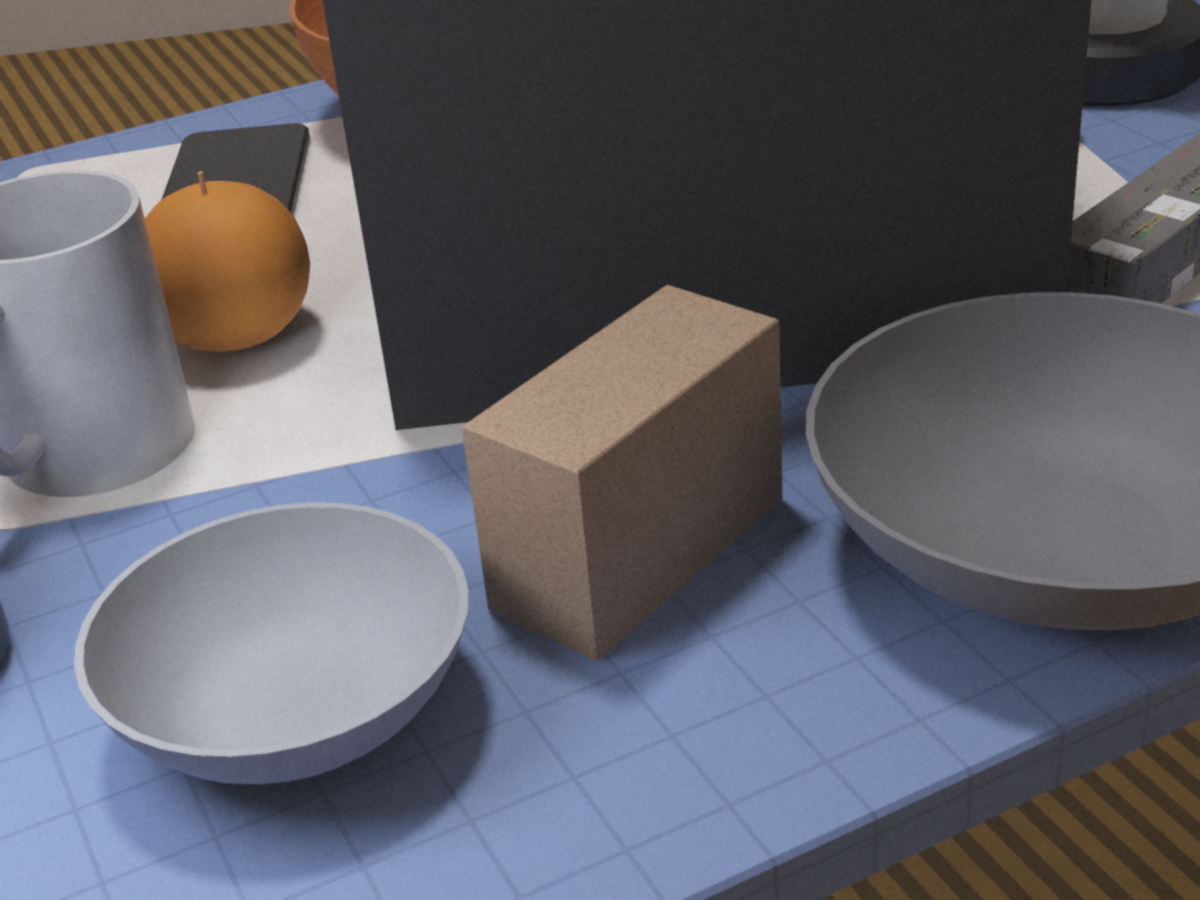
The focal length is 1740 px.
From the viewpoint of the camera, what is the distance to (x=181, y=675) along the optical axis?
2.069ft

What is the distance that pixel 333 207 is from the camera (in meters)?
0.966

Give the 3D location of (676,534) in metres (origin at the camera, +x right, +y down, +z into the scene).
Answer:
(0.029, 0.032, 0.650)

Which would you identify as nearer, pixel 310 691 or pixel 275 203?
pixel 310 691

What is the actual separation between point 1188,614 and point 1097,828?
1213mm

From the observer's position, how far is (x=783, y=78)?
69.6 centimetres

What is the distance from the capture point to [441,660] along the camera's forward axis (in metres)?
0.575

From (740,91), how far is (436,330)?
164 millimetres

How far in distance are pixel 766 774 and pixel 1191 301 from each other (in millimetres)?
366

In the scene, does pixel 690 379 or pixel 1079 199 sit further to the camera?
pixel 1079 199

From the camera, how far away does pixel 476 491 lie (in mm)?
630

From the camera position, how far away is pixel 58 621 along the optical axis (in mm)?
678

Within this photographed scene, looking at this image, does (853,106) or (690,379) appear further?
(853,106)

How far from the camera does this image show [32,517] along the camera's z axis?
2.418ft

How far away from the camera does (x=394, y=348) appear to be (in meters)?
0.749

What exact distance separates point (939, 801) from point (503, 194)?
30.2 cm

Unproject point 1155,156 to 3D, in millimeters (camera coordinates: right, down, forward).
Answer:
(301, -159, 943)

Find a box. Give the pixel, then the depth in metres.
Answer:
(626, 467), 0.609 metres
